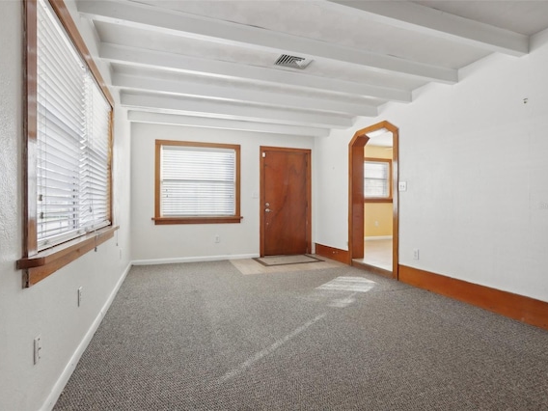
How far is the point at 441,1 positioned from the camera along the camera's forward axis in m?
2.19

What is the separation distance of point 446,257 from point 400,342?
1580 millimetres

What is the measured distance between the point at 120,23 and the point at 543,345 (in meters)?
3.82

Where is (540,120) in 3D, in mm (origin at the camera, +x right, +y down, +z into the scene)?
(2239, -718, 2576)

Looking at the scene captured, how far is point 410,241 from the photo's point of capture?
385 centimetres

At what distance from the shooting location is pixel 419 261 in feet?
12.2

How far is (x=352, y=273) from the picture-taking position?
4392 millimetres

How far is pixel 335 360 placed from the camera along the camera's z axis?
196 cm

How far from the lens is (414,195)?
3.83 m

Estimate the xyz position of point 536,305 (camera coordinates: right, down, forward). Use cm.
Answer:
(220, 84, 257)

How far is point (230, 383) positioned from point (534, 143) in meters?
3.06

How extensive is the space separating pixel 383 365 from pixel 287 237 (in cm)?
400

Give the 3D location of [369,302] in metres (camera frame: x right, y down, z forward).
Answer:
(0.98, 1.01, 3.12)

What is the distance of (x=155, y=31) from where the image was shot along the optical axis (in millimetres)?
2249

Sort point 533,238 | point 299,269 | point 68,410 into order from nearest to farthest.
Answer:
point 68,410
point 533,238
point 299,269

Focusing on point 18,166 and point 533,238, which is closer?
point 18,166

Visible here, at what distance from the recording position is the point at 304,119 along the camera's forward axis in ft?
15.1

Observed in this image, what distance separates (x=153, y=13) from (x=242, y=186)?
3.51 metres

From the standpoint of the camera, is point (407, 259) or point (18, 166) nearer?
point (18, 166)

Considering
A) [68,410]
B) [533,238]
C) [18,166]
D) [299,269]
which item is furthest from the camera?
[299,269]

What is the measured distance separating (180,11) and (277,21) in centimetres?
72

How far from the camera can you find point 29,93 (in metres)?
1.24

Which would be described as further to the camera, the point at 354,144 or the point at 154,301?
the point at 354,144
